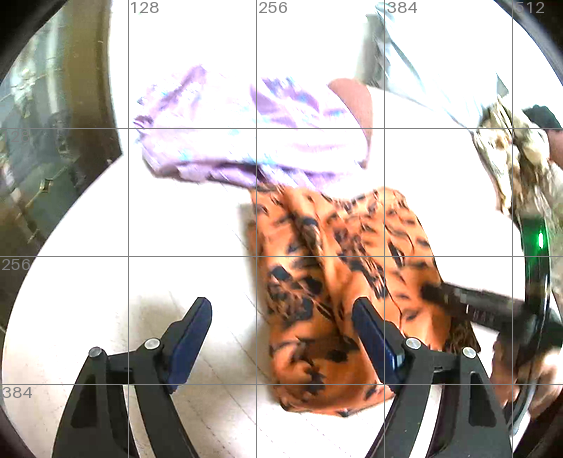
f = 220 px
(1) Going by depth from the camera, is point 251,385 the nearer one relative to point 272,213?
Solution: Yep.
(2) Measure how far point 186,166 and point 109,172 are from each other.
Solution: ~254 mm.
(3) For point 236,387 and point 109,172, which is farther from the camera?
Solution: Point 109,172.
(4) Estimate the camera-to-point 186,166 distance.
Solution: ~317 mm.
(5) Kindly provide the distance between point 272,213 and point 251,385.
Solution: ~170 mm.
